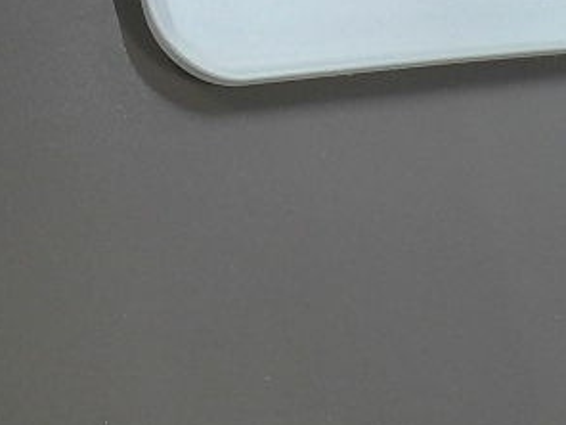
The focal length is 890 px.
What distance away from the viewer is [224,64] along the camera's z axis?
370 mm

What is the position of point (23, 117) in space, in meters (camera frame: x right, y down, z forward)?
(-0.096, -0.035, 0.326)

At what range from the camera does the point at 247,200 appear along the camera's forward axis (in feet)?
1.182

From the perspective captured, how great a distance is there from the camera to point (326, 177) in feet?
1.250

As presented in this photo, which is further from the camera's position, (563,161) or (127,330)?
(563,161)

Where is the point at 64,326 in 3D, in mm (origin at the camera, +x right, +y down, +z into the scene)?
(-78, 40, 309)

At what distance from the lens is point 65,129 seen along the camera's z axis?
33.2 centimetres

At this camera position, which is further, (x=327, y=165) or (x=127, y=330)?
(x=327, y=165)

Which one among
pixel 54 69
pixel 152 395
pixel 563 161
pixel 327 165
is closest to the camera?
pixel 152 395

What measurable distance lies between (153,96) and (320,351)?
0.120 m

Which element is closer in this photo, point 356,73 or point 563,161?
point 356,73

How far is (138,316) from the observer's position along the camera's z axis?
323mm

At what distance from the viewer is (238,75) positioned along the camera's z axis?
36.4cm

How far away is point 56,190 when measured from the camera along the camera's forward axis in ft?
1.059

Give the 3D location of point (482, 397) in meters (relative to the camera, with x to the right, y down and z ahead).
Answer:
(0.084, 0.079, 0.385)

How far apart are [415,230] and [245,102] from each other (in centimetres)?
9.2

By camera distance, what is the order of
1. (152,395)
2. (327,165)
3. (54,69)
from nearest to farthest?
(152,395) → (54,69) → (327,165)

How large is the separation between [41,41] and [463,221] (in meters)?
0.198

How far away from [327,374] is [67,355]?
10.6cm

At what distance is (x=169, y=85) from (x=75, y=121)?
4.4cm

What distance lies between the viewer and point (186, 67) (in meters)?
0.358

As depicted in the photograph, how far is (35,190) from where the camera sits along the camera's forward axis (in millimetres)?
319

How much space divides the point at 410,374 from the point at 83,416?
0.140m
